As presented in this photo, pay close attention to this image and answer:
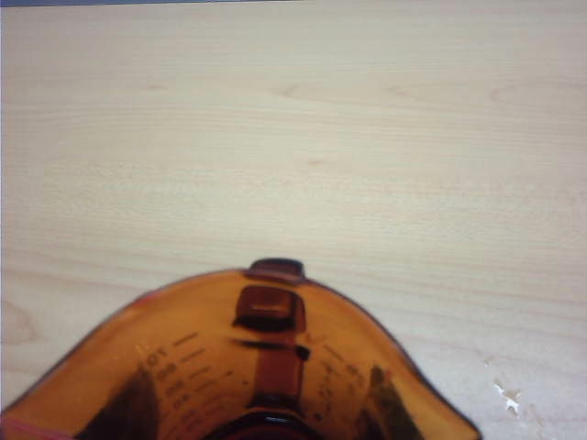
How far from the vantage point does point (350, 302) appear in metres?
0.152

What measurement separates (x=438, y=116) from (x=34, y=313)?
22.2 centimetres

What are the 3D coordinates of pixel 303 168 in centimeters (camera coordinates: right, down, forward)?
(0.2, -2.6, 21.5)

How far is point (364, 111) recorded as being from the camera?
25.4 cm

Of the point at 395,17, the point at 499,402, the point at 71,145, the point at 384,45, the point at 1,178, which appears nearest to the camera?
the point at 499,402

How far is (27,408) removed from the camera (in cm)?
6.5

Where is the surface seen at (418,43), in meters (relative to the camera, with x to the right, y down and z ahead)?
(0.094, -0.137, 0.328)

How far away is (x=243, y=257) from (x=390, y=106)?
14.4 cm

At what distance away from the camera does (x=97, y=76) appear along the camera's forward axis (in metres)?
0.317

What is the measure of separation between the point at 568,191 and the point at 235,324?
17.3 centimetres

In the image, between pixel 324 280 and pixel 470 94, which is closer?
pixel 324 280

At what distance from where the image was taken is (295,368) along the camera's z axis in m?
0.093

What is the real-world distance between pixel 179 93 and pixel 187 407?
240 mm

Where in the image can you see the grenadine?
(271, 429)

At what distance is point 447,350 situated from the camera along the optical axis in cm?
13.6

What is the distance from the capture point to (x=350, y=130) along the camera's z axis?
239 mm

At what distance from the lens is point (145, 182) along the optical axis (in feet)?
0.699

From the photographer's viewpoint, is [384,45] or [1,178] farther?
[384,45]
